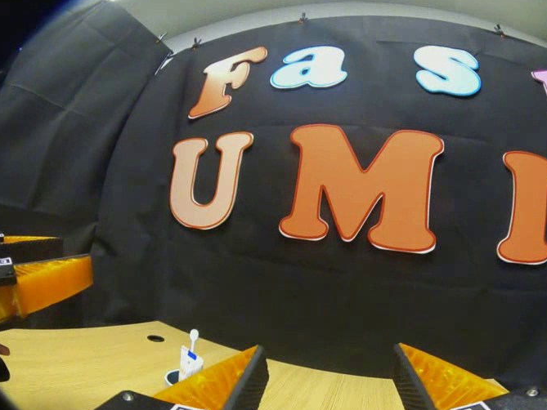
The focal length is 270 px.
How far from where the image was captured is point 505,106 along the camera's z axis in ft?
1.052

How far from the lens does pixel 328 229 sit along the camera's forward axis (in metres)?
0.435

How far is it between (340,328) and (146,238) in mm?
540

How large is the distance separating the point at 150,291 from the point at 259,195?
43.6cm

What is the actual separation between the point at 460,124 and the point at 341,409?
22.92 inches

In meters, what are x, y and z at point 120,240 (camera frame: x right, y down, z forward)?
(-0.434, 0.092, 0.637)

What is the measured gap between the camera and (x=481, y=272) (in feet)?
1.019

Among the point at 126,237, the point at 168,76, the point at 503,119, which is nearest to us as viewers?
the point at 503,119

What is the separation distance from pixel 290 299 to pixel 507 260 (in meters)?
0.395

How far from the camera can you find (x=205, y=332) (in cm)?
52.5

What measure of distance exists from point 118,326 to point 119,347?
5.63 inches

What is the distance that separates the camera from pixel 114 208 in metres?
0.656

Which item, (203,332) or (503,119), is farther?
(203,332)

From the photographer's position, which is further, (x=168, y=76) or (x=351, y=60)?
(x=168, y=76)

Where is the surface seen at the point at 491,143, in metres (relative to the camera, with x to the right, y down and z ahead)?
(0.368, -0.143, 0.330)

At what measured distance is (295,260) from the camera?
451 mm

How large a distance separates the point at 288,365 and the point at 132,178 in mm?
668

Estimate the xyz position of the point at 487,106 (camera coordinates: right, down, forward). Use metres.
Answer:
(0.381, -0.236, 0.338)

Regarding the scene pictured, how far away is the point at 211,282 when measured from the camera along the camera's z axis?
0.524m

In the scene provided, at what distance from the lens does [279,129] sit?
1.696 feet

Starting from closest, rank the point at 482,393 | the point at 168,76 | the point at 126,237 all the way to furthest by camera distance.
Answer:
the point at 482,393
the point at 126,237
the point at 168,76

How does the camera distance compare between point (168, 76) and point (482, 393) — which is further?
point (168, 76)

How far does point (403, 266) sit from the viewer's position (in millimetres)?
372
